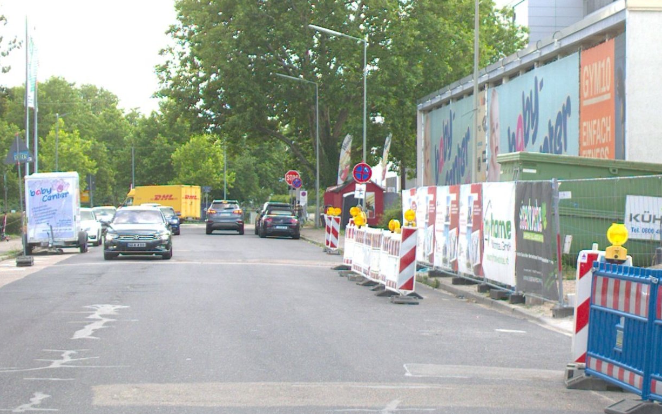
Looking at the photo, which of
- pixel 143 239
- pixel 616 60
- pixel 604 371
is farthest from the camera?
pixel 616 60

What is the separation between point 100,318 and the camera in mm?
22395

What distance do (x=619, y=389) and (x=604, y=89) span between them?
4439 cm

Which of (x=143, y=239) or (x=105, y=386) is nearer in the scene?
(x=105, y=386)

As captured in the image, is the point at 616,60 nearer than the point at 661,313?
No

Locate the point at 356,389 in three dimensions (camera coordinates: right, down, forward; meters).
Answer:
(0.20, 1.45, 14.74)

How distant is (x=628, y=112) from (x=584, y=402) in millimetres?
42028

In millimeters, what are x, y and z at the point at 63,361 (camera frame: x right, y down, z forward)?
(-2437, 1398, 16900)

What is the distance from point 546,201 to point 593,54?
3262cm

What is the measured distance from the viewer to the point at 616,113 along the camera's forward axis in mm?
57185

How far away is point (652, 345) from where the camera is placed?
47.6 feet

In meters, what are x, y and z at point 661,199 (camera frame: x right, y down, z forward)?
(7.38, -0.16, 41.29)

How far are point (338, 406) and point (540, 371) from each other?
12.4ft

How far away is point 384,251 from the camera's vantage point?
37.6 meters

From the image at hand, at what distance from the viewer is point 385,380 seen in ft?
50.9

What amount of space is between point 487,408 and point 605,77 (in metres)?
46.3

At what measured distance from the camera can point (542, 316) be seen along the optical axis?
25645 mm

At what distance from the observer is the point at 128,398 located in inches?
549

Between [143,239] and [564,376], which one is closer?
[564,376]

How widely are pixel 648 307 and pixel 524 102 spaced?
59.8m

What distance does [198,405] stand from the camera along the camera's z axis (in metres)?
13.6

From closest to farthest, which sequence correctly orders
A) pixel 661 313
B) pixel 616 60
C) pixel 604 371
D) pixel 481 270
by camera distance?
pixel 661 313 < pixel 604 371 < pixel 481 270 < pixel 616 60

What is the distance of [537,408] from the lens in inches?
543
